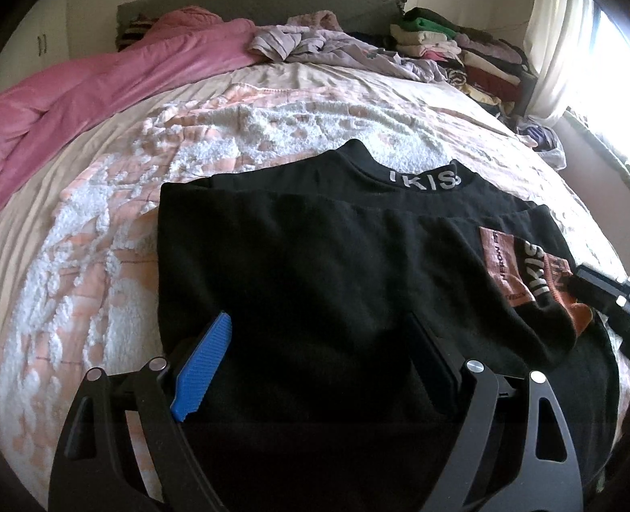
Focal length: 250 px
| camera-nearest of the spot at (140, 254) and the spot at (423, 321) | the spot at (423, 321) |
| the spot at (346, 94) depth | 392 millimetres |
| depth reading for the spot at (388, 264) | 132 millimetres |
